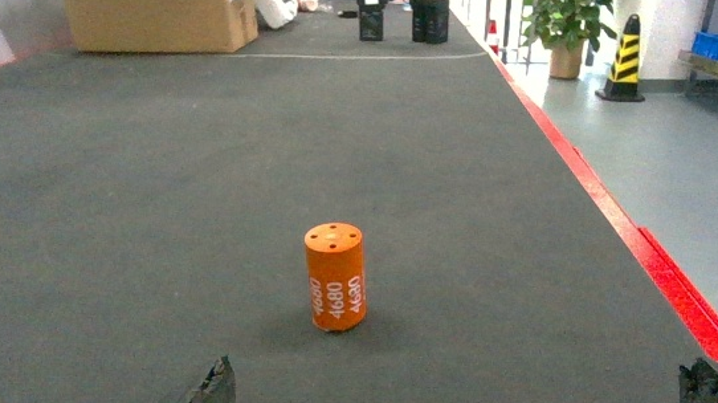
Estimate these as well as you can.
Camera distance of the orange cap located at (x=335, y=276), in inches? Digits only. 15.7
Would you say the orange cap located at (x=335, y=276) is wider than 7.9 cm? no
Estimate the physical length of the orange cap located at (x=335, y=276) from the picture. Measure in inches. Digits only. 3.4
